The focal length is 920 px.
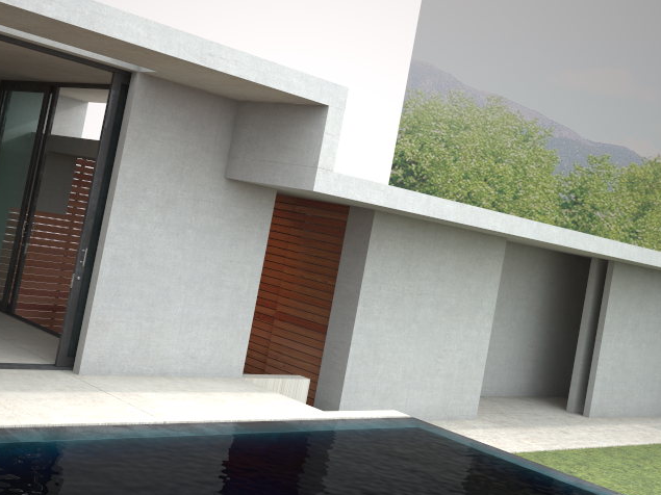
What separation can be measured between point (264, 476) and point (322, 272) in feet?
20.8

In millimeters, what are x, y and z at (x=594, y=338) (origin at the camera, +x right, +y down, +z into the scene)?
(5120, 1741, 18361)

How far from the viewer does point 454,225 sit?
43.1 feet

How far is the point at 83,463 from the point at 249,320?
15.2ft

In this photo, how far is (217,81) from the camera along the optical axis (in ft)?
30.6

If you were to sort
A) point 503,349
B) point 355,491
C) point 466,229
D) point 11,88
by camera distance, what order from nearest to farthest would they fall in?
point 355,491 < point 11,88 < point 466,229 < point 503,349

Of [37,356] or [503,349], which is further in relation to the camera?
[503,349]

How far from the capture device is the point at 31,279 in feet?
48.8

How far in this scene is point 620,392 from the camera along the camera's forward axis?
18.7m

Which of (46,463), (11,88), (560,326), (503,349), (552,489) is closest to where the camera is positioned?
(46,463)

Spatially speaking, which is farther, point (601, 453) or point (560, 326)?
point (560, 326)

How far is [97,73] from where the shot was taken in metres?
10.5

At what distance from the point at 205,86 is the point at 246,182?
147 cm

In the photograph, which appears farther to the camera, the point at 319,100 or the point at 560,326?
the point at 560,326

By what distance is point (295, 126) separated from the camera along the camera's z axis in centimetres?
996

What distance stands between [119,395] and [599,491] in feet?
15.5

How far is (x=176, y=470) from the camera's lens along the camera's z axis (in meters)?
7.11

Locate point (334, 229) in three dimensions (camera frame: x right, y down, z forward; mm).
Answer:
(57, -273, 13505)

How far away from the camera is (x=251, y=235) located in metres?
11.1

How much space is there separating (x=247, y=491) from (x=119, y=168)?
4112 millimetres

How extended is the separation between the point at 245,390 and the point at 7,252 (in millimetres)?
4367

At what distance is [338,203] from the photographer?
12882 mm

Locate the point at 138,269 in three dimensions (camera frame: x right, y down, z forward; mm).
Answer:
(-2098, 243, 10046)
